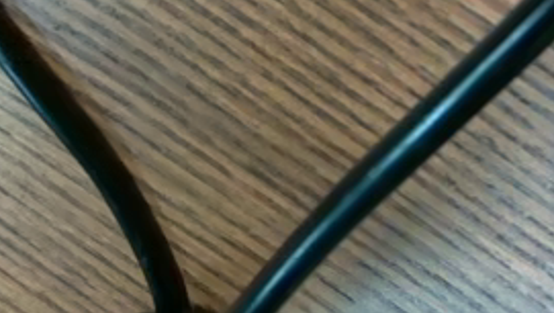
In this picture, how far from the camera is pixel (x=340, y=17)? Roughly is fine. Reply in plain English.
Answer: It's about 73 mm away.
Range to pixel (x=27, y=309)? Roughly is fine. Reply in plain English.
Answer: It's roughly 101 mm from the lens.
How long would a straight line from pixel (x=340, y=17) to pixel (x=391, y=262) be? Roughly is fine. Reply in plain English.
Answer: 32 mm
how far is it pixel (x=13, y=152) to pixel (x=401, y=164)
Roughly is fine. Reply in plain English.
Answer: Just about 51 mm.
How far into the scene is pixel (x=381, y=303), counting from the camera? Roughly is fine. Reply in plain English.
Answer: It's roughly 90 mm from the lens.
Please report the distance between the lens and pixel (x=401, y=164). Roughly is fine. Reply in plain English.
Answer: That's 75 mm.
